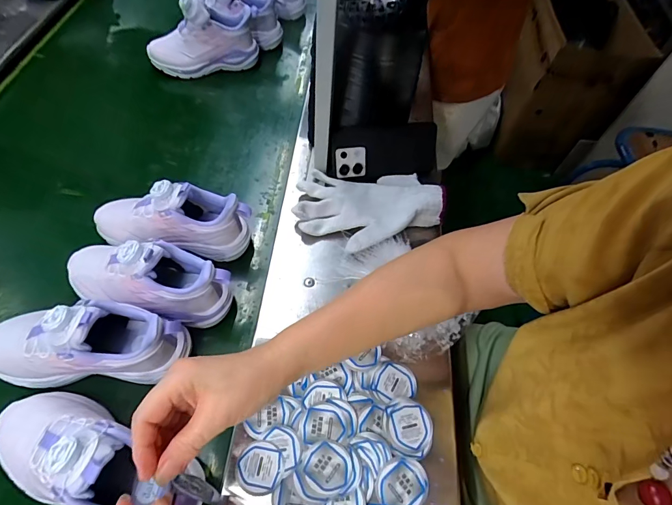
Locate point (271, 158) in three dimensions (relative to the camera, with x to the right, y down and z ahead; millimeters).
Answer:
(-110, -159, 639)

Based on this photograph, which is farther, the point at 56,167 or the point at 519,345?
the point at 56,167

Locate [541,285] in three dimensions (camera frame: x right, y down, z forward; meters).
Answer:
(0.156, 0.025, 0.284)

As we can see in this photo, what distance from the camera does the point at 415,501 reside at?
351 mm

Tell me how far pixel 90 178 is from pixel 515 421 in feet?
2.16

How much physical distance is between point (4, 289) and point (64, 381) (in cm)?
16.9

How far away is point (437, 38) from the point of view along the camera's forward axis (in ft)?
2.61

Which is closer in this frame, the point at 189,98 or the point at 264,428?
the point at 264,428

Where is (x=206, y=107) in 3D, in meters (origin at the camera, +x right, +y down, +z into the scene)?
(-0.247, -0.273, 0.710)

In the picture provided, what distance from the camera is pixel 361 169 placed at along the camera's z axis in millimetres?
572

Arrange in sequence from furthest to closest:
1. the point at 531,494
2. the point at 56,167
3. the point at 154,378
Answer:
1. the point at 56,167
2. the point at 154,378
3. the point at 531,494

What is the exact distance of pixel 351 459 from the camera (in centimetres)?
36.1

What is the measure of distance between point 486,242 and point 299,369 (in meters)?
0.20

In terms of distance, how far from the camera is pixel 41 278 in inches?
19.11

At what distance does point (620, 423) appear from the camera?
0.25 meters

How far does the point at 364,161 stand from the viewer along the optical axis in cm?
56.8

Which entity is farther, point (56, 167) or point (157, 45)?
point (157, 45)

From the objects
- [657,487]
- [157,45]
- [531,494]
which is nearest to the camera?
[657,487]

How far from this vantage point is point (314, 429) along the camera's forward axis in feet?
1.23

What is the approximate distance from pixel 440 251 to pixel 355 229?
0.18 meters

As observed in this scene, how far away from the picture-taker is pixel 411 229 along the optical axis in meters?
0.54

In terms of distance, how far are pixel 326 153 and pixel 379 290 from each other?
0.945ft

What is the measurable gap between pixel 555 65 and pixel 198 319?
1392 millimetres
